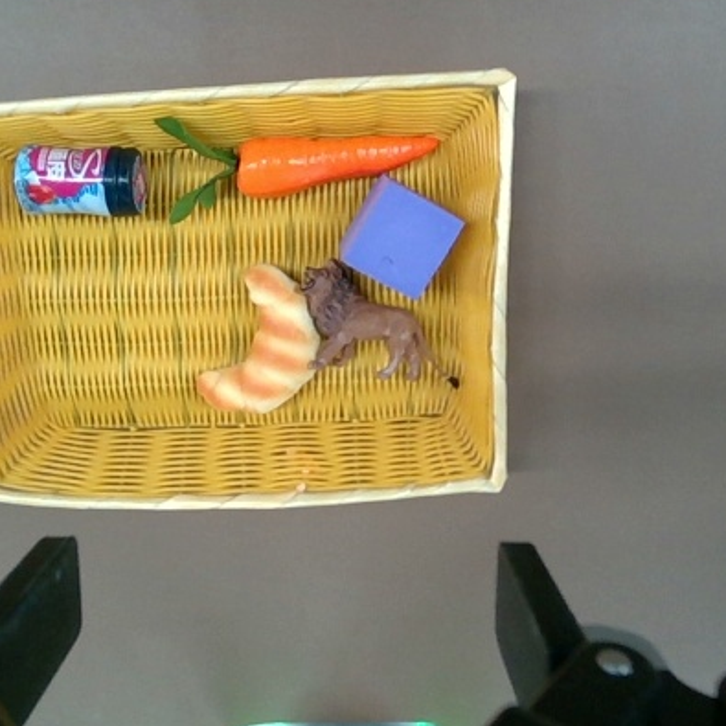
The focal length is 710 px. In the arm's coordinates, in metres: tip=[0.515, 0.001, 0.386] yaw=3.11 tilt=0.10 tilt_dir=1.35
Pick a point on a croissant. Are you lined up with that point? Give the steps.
Croissant: pixel (274, 370)
Going straight down, the gripper lands at: (331, 277)
Error right in the picture ≈ -0.042 m
Error up in the picture ≈ -0.067 m
Picture right, in the arm's axes = (cos(yaw), sin(yaw)) = (cos(3.11), sin(3.11)) = (-1.000, 0.032)
Picture up, in the arm's axes = (-sin(yaw), cos(yaw)) = (-0.032, -1.000)
Move = error right · picture right + error up · picture up = -0.042 · (-1.000, 0.032) + (-0.067) · (-0.032, -1.000) = (0.044, 0.066) m
New position = tip + move = (0.515, 0.001) + (0.044, 0.066) = (0.559, 0.067) m
Length of the move = √(0.044² + 0.066²) = 0.079 m
Lined up (within 0.02 m)? 0.079 ≥ 0.02, so no
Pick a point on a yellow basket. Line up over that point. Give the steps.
Yellow basket: pixel (87, 322)
Going straight down, the gripper lands at: (331, 277)
Error right in the picture ≈ -0.189 m
Error up in the picture ≈ -0.039 m
Picture right, in the arm's axes = (cos(yaw), sin(yaw)) = (cos(3.11), sin(3.11)) = (-1.000, 0.032)
Picture up, in the arm's axes = (-sin(yaw), cos(yaw)) = (-0.032, -1.000)
Move = error right · picture right + error up · picture up = -0.189 · (-1.000, 0.032) + (-0.039) · (-0.032, -1.000) = (0.190, 0.033) m
New position = tip + move = (0.515, 0.001) + (0.190, 0.033) = (0.705, 0.034) m
Length of the move = √(0.190² + 0.033²) = 0.193 m
Lined up before the move (within 0.02 m)? 0.193 ≥ 0.02, so no
